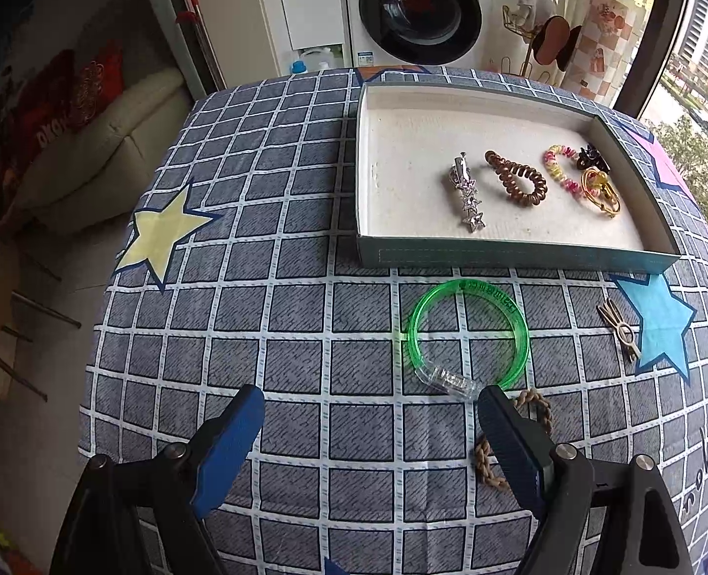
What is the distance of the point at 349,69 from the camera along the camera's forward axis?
354mm

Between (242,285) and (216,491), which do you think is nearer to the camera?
(216,491)

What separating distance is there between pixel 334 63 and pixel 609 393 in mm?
1509

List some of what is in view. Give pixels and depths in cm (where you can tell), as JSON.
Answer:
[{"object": "sofa", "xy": [96, 140]}, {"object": "yellow tie", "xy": [600, 193]}, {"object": "beaded bracelet", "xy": [559, 165]}, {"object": "star hair clip", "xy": [467, 197], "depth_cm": 21.3}, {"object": "brown coil tie", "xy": [518, 178]}, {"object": "washing machine", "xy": [416, 12]}]

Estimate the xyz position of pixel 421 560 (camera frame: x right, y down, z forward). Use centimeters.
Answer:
(3.7, 16.0, 12.2)

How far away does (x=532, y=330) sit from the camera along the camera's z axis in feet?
0.58

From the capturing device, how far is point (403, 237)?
6.85 inches

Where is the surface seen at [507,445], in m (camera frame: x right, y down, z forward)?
(0.047, 0.048, 0.076)

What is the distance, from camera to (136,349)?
0.20 metres

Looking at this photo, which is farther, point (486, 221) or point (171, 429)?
point (486, 221)

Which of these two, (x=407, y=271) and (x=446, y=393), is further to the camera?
(x=407, y=271)

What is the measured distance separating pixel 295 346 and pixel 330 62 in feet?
4.69

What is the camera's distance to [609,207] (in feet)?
0.70

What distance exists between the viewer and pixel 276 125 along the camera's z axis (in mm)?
306

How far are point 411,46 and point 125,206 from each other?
1291mm

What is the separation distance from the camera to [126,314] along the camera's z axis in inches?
8.62

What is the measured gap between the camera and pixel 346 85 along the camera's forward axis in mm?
333

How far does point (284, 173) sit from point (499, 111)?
247mm
